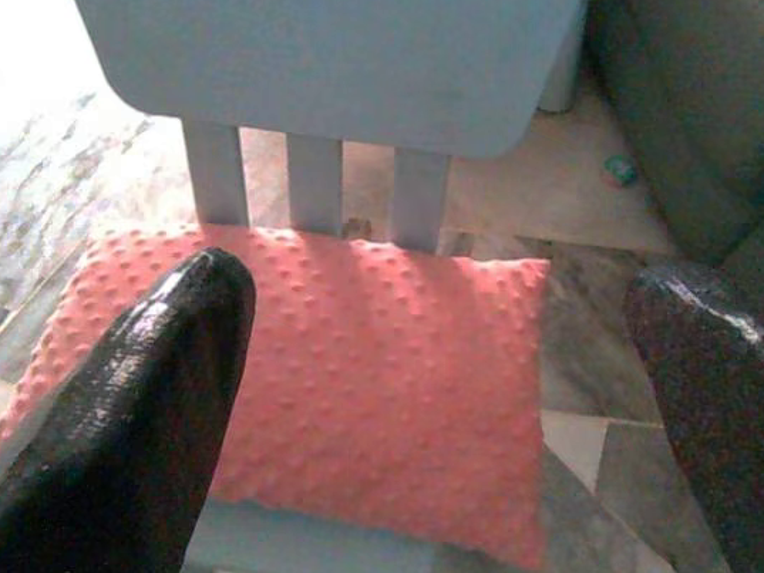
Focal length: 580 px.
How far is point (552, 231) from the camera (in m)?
1.011
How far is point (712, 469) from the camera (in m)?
0.081
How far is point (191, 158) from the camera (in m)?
0.515
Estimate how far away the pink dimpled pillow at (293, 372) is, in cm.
46.7
